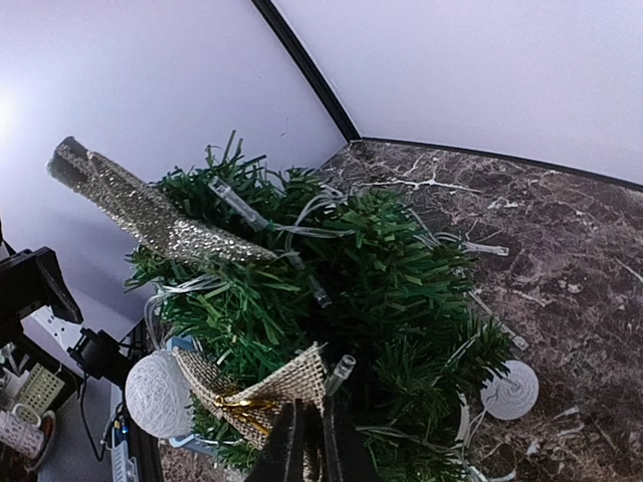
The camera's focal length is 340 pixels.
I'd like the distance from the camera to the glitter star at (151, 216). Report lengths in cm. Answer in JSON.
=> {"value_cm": 11.0}
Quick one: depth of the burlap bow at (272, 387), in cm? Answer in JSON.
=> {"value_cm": 9.7}
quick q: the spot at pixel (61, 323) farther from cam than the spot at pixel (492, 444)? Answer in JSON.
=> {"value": true}
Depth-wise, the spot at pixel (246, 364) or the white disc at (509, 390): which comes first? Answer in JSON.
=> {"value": "spot at pixel (246, 364)"}
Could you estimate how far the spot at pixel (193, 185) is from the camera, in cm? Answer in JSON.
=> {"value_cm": 12.3}
